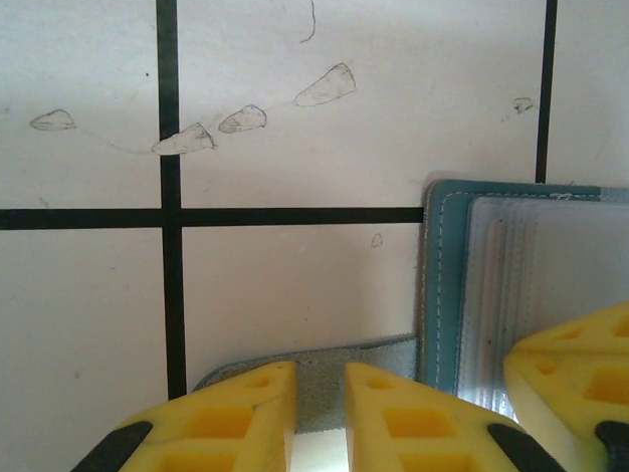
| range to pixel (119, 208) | 80 mm |
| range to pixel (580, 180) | 118 mm |
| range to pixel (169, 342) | 85 mm |
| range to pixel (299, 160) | 90 mm |
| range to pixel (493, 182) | 107 mm |
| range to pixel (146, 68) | 79 mm |
